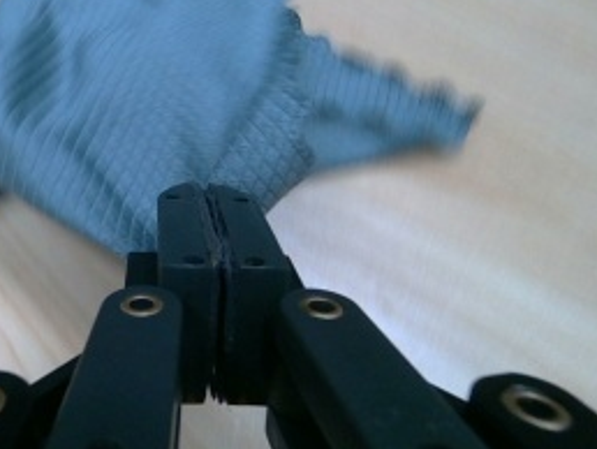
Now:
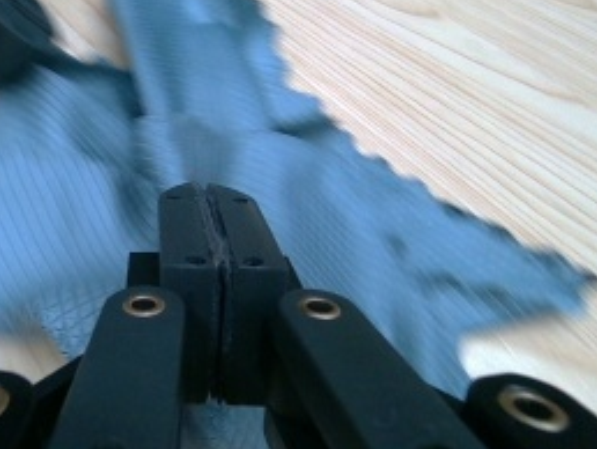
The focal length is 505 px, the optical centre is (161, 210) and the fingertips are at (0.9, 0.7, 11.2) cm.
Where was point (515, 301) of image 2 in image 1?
[398, 133]
